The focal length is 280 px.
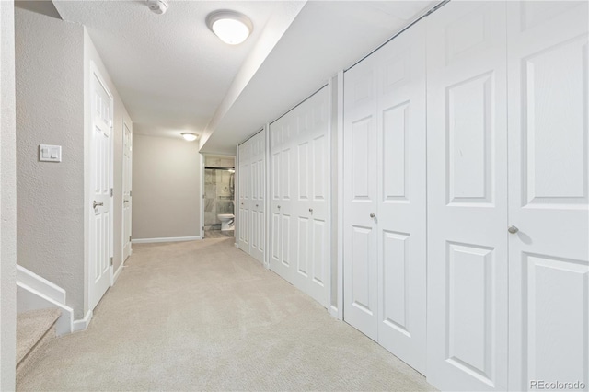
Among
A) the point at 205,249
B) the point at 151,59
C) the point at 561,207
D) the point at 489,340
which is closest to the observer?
the point at 561,207

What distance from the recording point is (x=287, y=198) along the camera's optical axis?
3387mm

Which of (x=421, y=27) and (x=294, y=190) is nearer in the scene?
(x=421, y=27)

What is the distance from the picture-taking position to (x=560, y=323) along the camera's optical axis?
1.02 metres

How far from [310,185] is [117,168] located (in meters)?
2.41

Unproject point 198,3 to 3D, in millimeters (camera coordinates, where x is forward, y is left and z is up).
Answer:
(1899, 656, 1315)

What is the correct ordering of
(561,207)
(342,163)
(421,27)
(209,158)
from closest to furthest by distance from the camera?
(561,207) < (421,27) < (342,163) < (209,158)

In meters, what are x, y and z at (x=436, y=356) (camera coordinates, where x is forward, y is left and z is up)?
(1.45, -0.74, -0.84)

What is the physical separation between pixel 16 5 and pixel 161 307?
255 cm

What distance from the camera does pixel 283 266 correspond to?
11.3ft

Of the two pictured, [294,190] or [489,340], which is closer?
[489,340]

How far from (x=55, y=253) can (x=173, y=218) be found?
4.29 m

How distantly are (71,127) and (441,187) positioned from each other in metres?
2.49

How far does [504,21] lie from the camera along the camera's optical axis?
3.89 ft

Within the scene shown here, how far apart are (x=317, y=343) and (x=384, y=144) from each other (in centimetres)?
141

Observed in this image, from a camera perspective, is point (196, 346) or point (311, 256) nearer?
point (196, 346)

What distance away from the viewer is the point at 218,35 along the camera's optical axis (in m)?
2.11

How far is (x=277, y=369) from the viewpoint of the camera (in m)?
1.61

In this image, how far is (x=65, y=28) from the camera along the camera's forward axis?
79.6 inches

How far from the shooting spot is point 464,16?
1.34 m

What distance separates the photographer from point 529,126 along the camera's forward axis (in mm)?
1104

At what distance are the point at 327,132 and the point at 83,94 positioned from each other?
1.90 meters

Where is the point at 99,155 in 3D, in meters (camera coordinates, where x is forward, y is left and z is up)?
(2.55, 1.78, 0.37)
